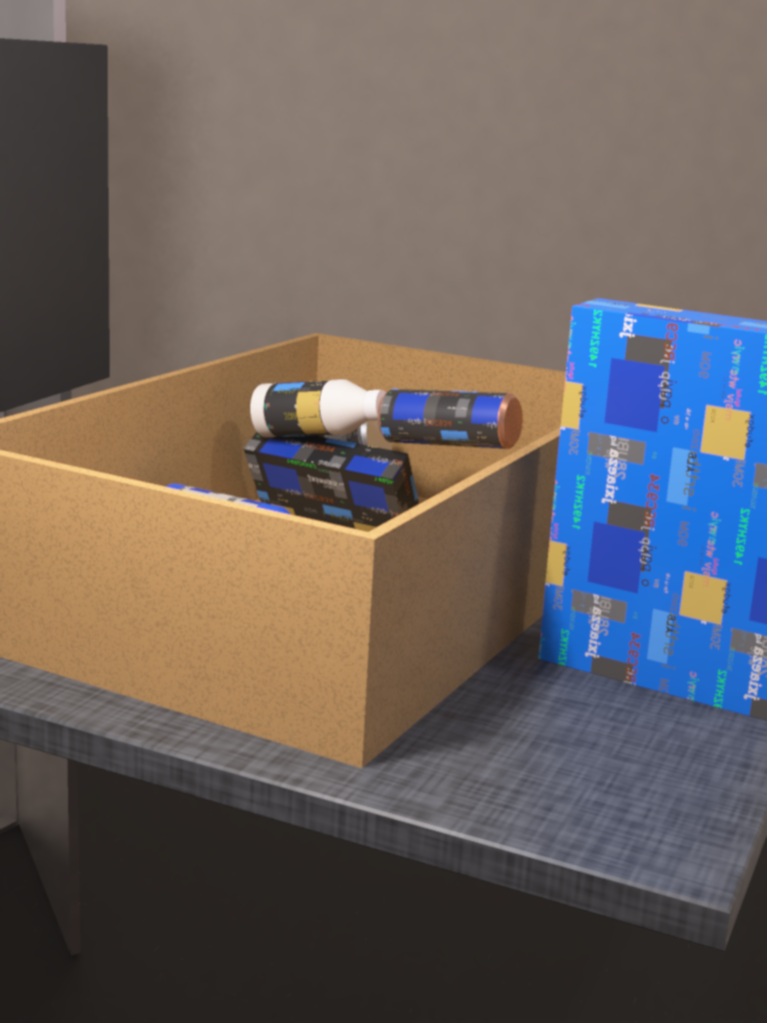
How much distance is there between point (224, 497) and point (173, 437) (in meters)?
0.10

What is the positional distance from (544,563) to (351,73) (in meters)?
2.47

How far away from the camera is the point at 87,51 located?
136.5cm

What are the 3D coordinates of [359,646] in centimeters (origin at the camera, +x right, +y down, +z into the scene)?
(-1.7, 9.2, 94.2)

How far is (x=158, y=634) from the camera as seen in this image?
40.36 inches

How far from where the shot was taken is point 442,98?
3.48 m

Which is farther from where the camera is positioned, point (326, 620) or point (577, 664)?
point (577, 664)

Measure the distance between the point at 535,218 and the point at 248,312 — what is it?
0.79 m

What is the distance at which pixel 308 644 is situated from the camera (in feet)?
3.16

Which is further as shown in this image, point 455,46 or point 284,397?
point 455,46

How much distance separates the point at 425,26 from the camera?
342.0 centimetres

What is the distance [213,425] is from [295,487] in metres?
0.11

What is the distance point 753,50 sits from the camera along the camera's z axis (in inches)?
141.25

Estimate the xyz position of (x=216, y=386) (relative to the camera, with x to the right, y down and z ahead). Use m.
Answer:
(-0.172, -0.129, 1.416)

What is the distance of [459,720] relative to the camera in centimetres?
104.6

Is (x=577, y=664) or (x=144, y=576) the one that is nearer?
(x=144, y=576)

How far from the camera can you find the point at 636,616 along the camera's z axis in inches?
43.61
